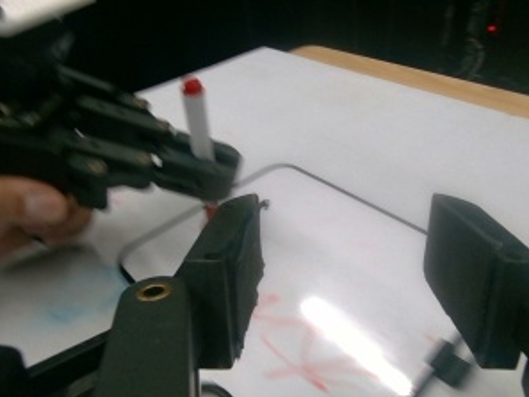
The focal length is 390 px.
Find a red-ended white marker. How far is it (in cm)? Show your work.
Pixel: (195, 100)
Opposite edges: (190, 77), (203, 159)
Size in the image = √((203 - 190)² + (159 - 77)²) = 83 px
Physical size ≈ 4.3 cm
Distance from the camera = focal length × physical size / size in the image = 390 × 4.3 / 83 = 20.2 cm
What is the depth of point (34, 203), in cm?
18.2
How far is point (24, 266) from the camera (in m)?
0.265
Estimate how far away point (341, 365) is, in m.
0.192
